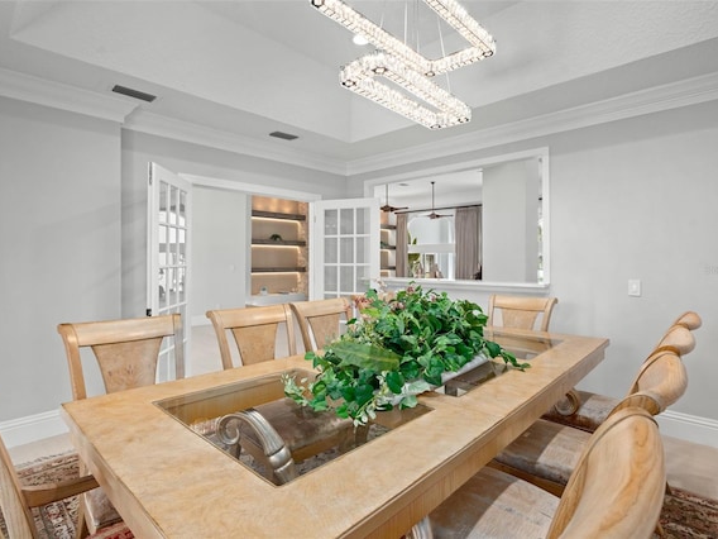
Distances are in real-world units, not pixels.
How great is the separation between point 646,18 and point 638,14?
0.05 meters

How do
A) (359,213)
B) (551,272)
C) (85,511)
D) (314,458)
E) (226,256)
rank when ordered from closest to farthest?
1. (314,458)
2. (85,511)
3. (551,272)
4. (359,213)
5. (226,256)

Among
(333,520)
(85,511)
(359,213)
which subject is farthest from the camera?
(359,213)

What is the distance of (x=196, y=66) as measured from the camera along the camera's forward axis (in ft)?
9.51

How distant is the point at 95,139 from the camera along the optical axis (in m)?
2.96

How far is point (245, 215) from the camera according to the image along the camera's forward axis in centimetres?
773

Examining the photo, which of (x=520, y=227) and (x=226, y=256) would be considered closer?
(x=520, y=227)

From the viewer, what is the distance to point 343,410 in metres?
1.16

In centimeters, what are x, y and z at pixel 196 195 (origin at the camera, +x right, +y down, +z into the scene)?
(-304, -138, 742)

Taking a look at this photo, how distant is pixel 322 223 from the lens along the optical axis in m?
4.73

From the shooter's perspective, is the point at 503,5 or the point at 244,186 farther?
the point at 244,186

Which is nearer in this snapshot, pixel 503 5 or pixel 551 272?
pixel 503 5

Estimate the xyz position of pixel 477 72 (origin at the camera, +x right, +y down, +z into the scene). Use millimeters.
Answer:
(916, -1529, 3167)

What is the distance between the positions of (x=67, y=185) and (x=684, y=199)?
14.3 feet

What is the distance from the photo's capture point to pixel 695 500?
208 centimetres

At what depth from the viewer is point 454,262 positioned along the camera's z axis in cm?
1063

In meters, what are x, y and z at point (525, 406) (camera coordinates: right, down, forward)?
(0.53, 0.44, 1.30)

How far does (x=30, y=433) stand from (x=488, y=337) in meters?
3.12

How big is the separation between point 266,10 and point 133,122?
4.52ft

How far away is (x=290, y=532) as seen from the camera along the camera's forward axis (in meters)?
0.68

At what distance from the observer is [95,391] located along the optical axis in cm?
297

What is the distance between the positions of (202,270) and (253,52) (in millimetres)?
5100

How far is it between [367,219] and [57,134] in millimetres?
2908
